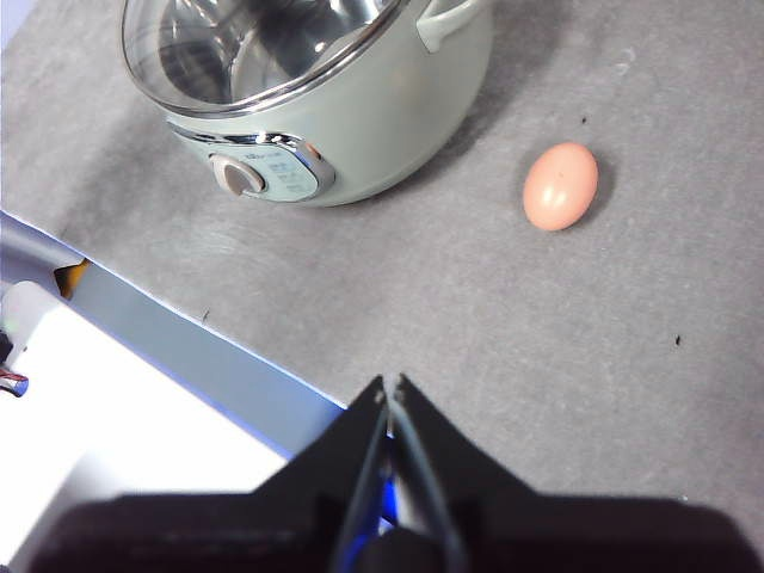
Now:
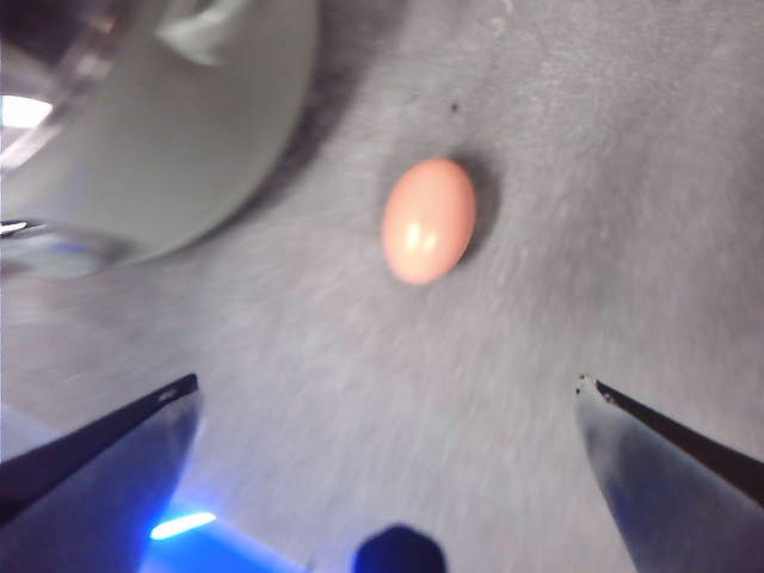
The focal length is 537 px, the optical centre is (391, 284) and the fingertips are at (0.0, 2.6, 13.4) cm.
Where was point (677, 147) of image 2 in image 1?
[757, 155]
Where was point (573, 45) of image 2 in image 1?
[680, 84]
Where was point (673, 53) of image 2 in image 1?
[757, 92]
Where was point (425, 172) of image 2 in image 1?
[561, 151]
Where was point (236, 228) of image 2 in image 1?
[400, 195]
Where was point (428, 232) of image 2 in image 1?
[559, 192]
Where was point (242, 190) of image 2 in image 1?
[419, 159]
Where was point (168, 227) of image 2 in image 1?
[367, 170]
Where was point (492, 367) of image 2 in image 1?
[597, 303]
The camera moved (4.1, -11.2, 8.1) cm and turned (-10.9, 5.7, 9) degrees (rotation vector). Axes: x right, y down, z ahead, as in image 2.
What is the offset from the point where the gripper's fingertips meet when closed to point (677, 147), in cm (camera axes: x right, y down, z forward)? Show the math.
In image 1: (757, 155)
Lens distortion: small
Without the rotation = (757, 155) rotated by (10.9, -5.7, -9) degrees = (675, -2)
Shift in y = -2 - 147 = -149 px
Pixels from centre = -2 - 284 = -286 px
Depth = (focal length * move down - pixels from centre * move ahead) / shift = (537 * (-11.2) - (-286) * 8.1) / (-149) = (-6014.4 - (-2316.6)) / (-149) = -3697.8 / (-149) = 24.8 cm
Right of the camera = (x - centre x) * depth / focal length = (677 - 391) * 24.8 / 537 = 13.2 cm
Down from the camera = (y - centre y) * depth / focal length = (147 - 284) * 24.8 / 537 = -6.3 cm
Offset = (right, down, depth) - fingertips = (13.2, -6.3, 24.8) - (0.0, 2.6, 13.4) = (13.2, -8.9, 11.4) cm
Between the fingers? no
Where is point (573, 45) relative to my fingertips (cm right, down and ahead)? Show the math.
In image 1: (680, 84)
Lens distortion: small
Without the rotation = (680, 84) rotated by (10.9, -5.7, -9) degrees = (596, -72)
Shift in y = -72 - 45 = -117 px
Pixels from centre = -72 - 284 = -356 px
Depth = (focal length * move down - pixels from centre * move ahead) / shift = (537 * (-11.2) - (-356) * 8.1) / (-117) = (-6014.4 - (-2883.6)) / (-117) = -3130.8 / (-117) = 26.8 cm
Right of the camera ≈ 9.0 cm
Down from the camera ≈ -11.8 cm
Offset = (right, down, depth) - fingertips = (9.0, -11.8, 26.8) - (0.0, 2.6, 13.4) = (9.0, -14.4, 13.4) cm
Between the fingers? no
